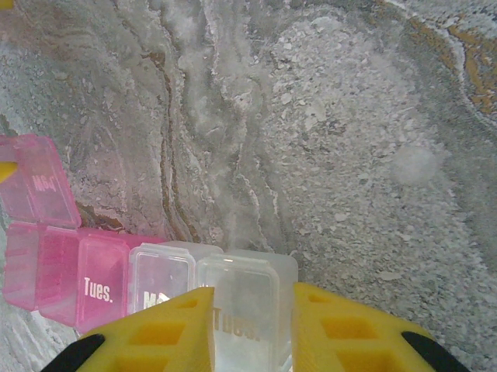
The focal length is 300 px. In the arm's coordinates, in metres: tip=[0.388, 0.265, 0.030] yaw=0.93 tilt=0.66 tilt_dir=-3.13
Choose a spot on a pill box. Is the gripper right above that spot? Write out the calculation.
Pill box: at (155, 280)
Where the gripper would land: (252, 300)
Offset right in the picture: about -0.035 m
Offset up in the picture: about 0.005 m
Picture right, in the arm's axes = (cos(yaw), sin(yaw)) = (cos(0.93), sin(0.93)) = (0.598, 0.802)
Picture up, in the arm's axes = (-sin(yaw), cos(yaw)) = (-0.802, 0.598)
Move = offset right * picture right + offset up * picture up = -0.035 * (0.598, 0.802) + 0.005 * (-0.802, 0.598) = (-0.025, -0.025) m
Goal = tip + move = (0.388, 0.265) + (-0.025, -0.025) = (0.363, 0.240) m
Length of the move = sqrt((-0.025)^2 + (-0.025)^2) = 0.035 m
Lined up (within 0.02 m)? 0.035 >= 0.02, so no
